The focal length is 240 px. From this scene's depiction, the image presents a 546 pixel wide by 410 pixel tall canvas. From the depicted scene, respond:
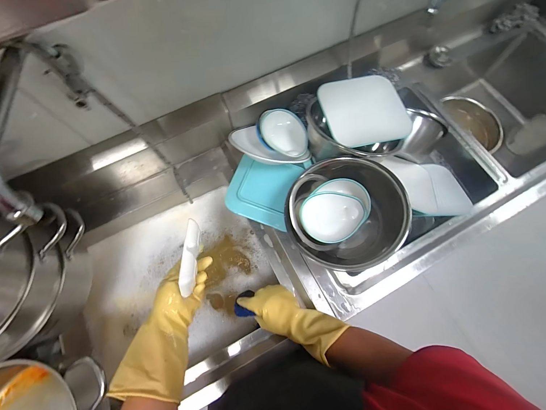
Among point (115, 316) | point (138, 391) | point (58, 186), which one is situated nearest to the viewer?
point (138, 391)

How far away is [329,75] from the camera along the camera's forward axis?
68.1cm

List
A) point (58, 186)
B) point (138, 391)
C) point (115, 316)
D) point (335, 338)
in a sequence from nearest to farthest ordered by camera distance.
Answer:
point (138, 391)
point (335, 338)
point (58, 186)
point (115, 316)

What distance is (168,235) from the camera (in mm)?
725

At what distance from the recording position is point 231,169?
0.684 meters

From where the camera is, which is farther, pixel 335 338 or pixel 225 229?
pixel 225 229

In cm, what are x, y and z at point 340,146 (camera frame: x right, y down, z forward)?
(15.6, -13.5, 55.3)

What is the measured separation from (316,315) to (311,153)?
15.83 inches

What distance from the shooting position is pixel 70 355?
2.008 feet

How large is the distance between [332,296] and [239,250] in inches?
11.60

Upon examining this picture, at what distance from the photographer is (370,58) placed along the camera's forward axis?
0.721 m

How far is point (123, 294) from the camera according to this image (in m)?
0.681

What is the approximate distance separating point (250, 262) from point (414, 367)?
1.510 feet

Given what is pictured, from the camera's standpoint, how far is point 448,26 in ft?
3.181

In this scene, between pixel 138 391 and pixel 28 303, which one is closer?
pixel 138 391

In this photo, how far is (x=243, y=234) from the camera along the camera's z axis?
0.728 m

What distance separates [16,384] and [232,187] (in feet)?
2.140

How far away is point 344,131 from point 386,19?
0.325 m

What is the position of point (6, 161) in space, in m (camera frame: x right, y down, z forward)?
(-0.517, -0.084, 0.465)

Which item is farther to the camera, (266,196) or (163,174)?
(163,174)

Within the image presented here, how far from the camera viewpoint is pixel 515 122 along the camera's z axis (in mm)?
1064

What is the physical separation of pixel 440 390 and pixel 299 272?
0.329 meters

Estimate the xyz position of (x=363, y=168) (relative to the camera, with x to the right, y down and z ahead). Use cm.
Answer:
(21.2, -8.5, 55.9)
